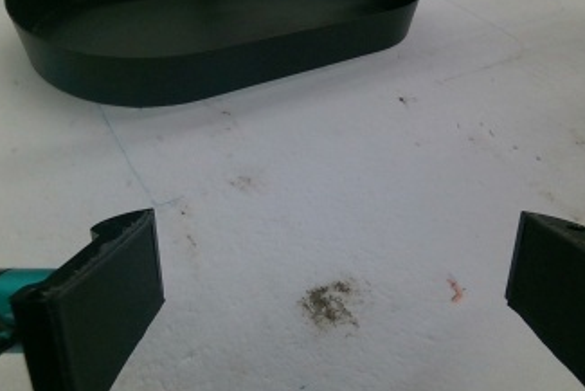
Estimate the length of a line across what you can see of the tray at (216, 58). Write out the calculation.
Real size ≈ 22.7 cm
Edges: (26, 48), (380, 48)
Size in pixels = 380 - 26 = 354 px
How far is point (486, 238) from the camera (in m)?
0.19
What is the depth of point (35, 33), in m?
0.25
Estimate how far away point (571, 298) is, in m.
0.08
